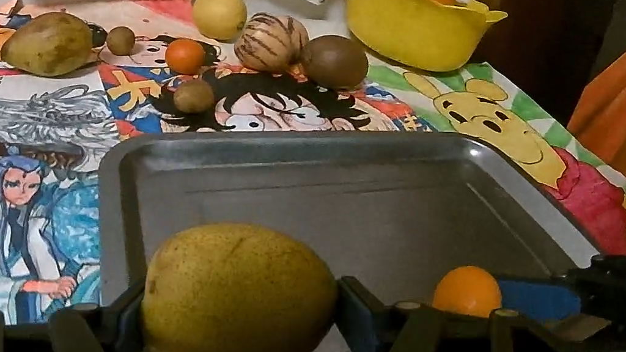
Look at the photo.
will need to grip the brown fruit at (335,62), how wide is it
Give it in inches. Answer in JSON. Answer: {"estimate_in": 2.5}
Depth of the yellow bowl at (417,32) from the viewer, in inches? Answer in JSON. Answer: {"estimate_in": 18.2}
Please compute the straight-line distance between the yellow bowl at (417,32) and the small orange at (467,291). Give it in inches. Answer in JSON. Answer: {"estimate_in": 14.4}
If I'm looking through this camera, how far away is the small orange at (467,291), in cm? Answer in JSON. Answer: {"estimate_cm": 17.9}
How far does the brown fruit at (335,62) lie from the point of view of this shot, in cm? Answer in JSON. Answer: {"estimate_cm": 39.4}
